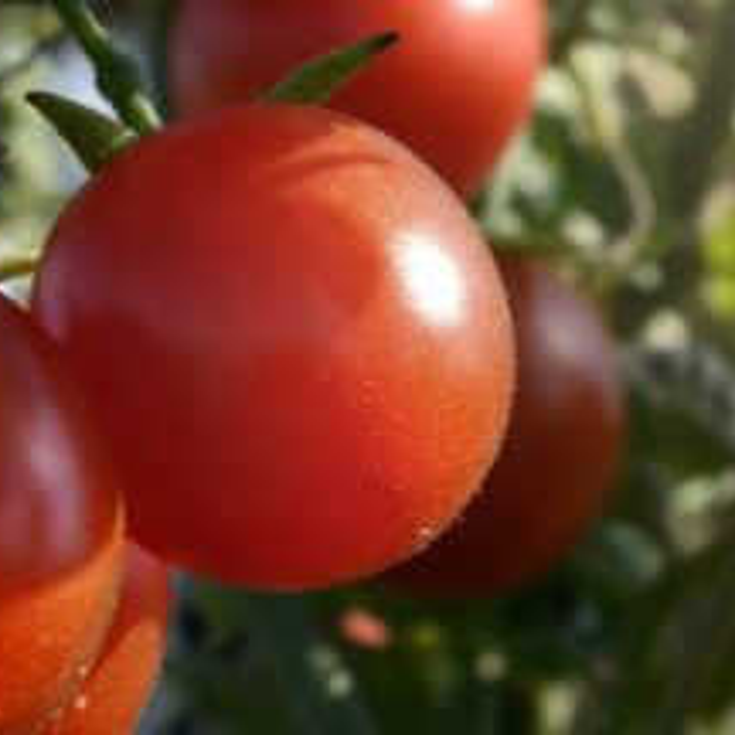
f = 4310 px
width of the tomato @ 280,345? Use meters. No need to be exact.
0.03 m
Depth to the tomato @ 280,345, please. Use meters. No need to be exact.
0.30 m
